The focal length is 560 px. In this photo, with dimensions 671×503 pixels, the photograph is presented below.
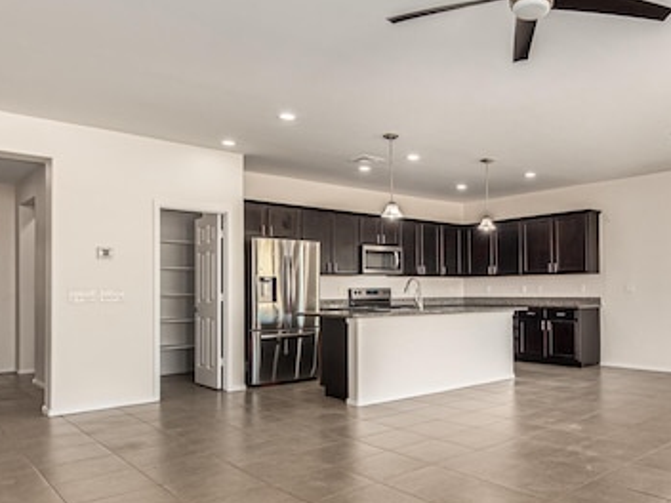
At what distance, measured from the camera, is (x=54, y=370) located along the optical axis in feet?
18.8

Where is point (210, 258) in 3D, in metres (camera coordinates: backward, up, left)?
(-6.91, -0.09, 1.37)

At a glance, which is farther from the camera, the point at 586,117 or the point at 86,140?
the point at 86,140

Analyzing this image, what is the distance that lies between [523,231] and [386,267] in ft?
7.43

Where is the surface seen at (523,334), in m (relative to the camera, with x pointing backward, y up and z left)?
(-8.26, -1.28, -2.90)

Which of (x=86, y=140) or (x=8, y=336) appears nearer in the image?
(x=86, y=140)

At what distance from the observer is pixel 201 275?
7170mm

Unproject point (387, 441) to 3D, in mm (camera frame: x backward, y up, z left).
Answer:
(-4147, -1418, -405)

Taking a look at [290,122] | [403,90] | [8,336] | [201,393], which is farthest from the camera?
[8,336]

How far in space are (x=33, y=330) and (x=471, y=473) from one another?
287 inches

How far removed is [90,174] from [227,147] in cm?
134

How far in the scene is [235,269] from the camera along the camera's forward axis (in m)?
6.72

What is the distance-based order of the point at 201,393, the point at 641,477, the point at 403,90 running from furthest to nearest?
the point at 201,393 > the point at 403,90 > the point at 641,477

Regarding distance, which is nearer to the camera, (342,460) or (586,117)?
(342,460)

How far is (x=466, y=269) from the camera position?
9.39m

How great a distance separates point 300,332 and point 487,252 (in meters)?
3.74

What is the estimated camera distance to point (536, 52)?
357 cm

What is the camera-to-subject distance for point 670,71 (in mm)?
3711

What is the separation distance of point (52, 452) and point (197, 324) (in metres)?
3.01

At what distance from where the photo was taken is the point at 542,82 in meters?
4.11

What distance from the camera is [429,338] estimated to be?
597cm

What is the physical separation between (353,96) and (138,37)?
1.57 meters

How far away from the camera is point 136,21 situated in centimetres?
356
